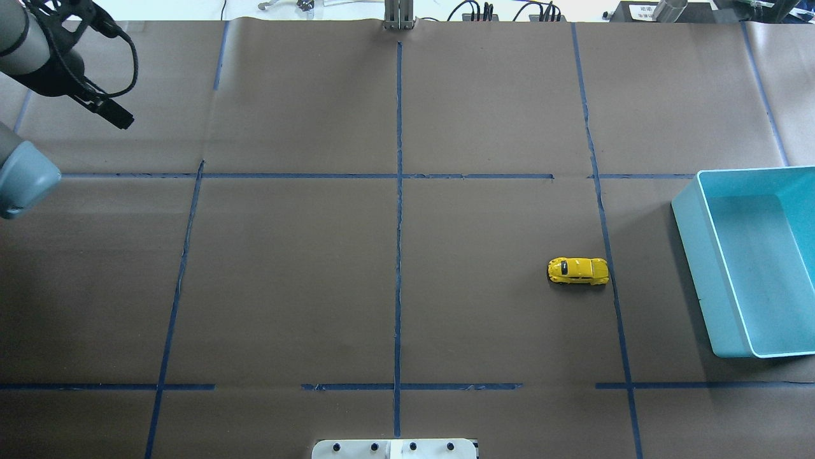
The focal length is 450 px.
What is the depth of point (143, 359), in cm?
76.4
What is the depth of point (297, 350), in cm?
77.5
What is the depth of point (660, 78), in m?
0.984
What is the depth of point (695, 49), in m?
1.021
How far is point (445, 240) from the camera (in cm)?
85.3
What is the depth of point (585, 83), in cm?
98.1
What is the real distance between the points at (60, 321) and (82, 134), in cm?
39.2
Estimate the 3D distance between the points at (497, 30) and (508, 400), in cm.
79.9
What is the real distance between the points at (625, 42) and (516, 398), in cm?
82.7
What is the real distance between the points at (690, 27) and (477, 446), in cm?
103.4
